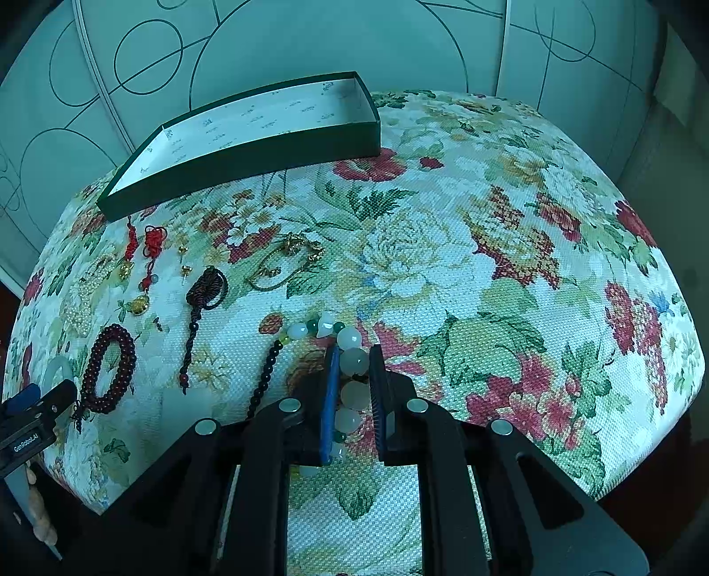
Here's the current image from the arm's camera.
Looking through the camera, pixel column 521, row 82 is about 35 centimeters away.
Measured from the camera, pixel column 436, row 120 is 27 centimeters away.
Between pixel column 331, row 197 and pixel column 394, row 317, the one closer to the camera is pixel column 394, row 317.
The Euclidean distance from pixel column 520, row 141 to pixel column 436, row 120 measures 10 centimeters.
